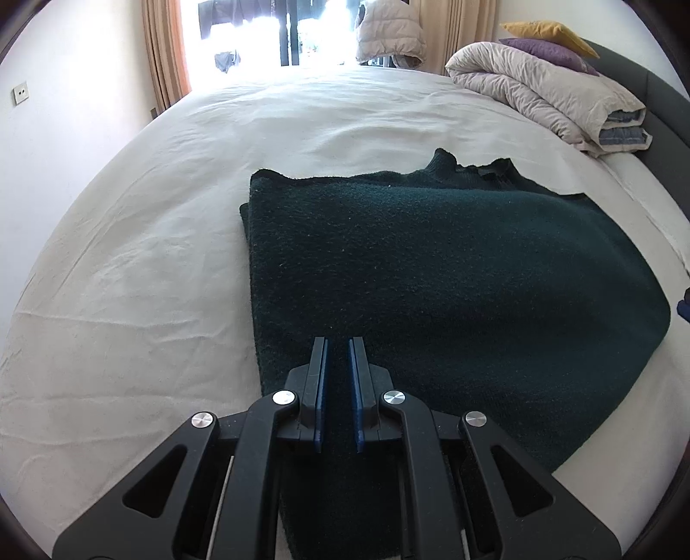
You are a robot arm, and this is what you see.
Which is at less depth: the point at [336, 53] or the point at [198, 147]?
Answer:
the point at [198, 147]
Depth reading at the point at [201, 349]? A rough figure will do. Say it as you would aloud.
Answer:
fourteen centimetres
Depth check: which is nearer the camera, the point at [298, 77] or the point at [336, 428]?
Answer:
the point at [336, 428]
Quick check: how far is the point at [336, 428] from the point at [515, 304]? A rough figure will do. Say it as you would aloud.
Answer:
thirteen centimetres
